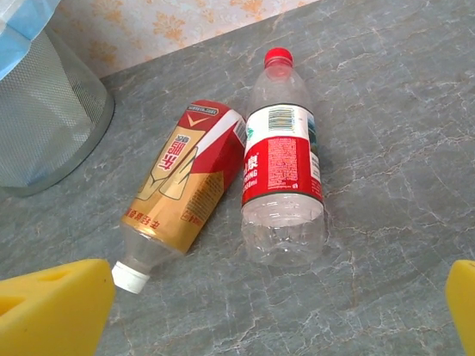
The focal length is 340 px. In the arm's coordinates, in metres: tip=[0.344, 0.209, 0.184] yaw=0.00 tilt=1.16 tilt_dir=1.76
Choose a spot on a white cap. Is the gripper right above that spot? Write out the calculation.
White cap: pixel (130, 278)
Spot straight below the gripper: (385, 353)
Offset right in the picture: about -0.186 m
Offset up in the picture: about 0.057 m
Picture right, in the arm's axes = (cos(yaw), sin(yaw)) = (cos(0.00), sin(0.00)) = (1.000, 0.000)
Picture up, in the arm's axes = (-sin(yaw), cos(yaw)) = (0.000, 1.000)
Move = offset right * picture right + offset up * picture up = -0.186 * (1.000, 0.000) + 0.057 * (0.000, 1.000) = (-0.186, 0.057) m
Target = tip + move = (0.344, 0.209) + (-0.186, 0.057) = (0.158, 0.266) m
Distance to move = sqrt((-0.186)^2 + 0.057^2) = 0.195 m
Lined up (within 0.02 m)? 0.195 >= 0.02, so no
